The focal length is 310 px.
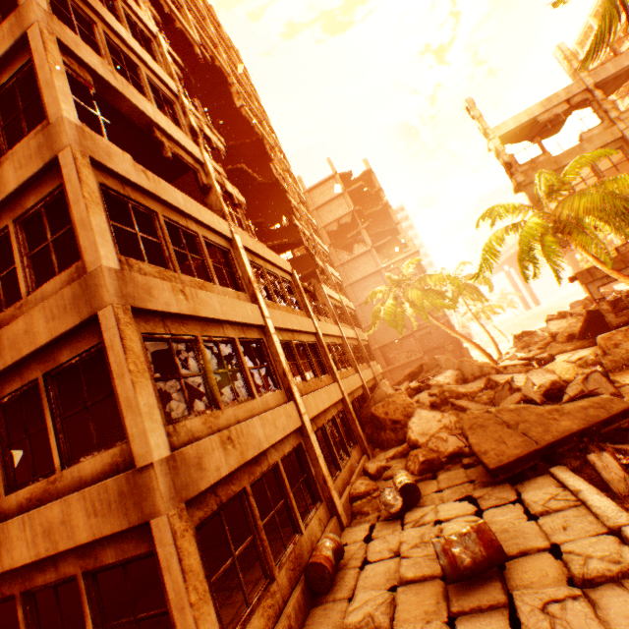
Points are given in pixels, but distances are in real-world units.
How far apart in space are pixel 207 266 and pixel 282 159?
24.8m

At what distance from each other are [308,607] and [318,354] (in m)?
8.74

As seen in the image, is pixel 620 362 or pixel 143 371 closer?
pixel 143 371

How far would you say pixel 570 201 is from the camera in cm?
1098

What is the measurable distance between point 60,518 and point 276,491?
9.32 m

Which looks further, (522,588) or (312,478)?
(312,478)

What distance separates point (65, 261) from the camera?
329 inches

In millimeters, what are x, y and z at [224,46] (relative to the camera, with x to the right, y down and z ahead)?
(-7743, -23059, 27078)

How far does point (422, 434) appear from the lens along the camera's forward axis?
35.7 ft

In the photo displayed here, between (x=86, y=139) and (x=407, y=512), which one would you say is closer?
(x=86, y=139)

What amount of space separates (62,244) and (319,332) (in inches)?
373

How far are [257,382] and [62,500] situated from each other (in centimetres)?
1858

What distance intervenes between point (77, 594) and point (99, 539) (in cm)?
957

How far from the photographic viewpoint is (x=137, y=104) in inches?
319

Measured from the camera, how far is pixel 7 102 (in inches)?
283

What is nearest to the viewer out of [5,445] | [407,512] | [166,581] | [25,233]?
[166,581]

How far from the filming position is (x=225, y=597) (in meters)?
6.38

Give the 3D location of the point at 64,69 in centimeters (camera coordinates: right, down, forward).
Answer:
(-482, -472, 606)

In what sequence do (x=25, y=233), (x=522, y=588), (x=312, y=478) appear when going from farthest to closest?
(x=312, y=478)
(x=25, y=233)
(x=522, y=588)

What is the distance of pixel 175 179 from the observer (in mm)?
11109

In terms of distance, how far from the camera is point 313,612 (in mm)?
5438

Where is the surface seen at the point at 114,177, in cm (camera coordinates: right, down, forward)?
(-394, -270, 620)

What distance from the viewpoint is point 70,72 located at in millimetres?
6531
